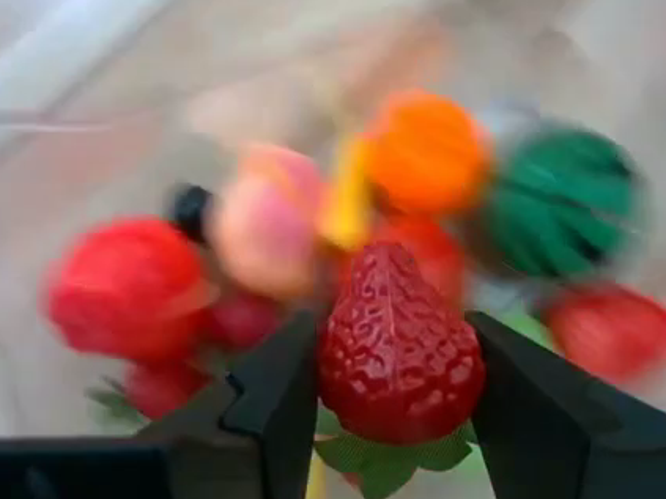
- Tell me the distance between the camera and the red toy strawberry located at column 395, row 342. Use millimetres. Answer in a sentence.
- The depth is 85 mm.
